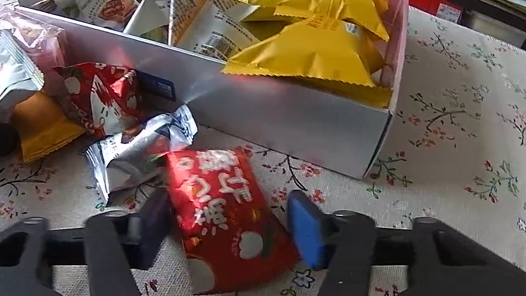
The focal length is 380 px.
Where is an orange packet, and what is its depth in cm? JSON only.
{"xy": [44, 130], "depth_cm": 19.2}
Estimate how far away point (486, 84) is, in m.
0.272
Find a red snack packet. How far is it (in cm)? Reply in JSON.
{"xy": [230, 216], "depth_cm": 13.9}
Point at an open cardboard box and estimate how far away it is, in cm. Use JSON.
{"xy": [281, 115], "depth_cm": 18.2}
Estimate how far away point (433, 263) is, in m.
0.065
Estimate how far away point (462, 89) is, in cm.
26.3
